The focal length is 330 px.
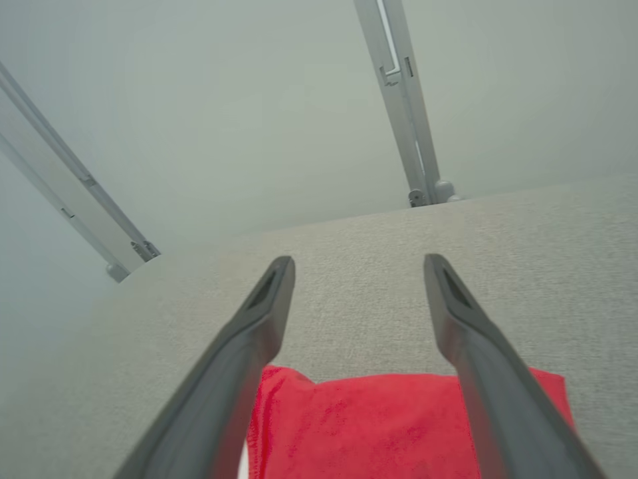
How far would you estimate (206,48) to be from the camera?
2.063 ft

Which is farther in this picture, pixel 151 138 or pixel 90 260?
pixel 90 260

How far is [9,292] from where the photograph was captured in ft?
2.714

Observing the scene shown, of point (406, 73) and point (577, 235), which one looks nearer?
point (577, 235)

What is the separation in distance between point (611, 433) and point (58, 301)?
3.798ft

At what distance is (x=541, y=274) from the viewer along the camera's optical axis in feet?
0.841

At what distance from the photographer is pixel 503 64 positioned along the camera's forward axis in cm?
47.5

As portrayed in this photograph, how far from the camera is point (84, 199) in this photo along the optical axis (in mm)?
998

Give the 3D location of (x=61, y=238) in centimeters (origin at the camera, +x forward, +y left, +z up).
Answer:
(97.9, 74.3, 0.3)

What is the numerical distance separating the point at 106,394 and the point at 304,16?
0.608 metres

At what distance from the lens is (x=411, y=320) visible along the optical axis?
277 millimetres

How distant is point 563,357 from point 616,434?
0.050 metres

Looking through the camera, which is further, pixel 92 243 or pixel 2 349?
pixel 92 243

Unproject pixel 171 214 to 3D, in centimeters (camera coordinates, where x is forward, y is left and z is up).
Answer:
(94.4, 41.3, 6.9)

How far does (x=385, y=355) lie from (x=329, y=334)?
6.3cm

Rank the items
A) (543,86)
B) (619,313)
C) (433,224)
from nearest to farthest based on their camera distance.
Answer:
(619,313), (433,224), (543,86)

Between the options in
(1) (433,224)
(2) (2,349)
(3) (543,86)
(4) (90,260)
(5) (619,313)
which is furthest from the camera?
(4) (90,260)

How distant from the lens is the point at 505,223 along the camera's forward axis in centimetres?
32.0

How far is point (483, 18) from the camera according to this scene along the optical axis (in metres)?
0.451

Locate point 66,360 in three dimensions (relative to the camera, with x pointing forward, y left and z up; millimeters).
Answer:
(481, 361, -174)

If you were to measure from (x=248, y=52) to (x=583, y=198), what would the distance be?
583mm

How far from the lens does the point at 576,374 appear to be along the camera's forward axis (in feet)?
0.627

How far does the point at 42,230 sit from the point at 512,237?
1146 mm
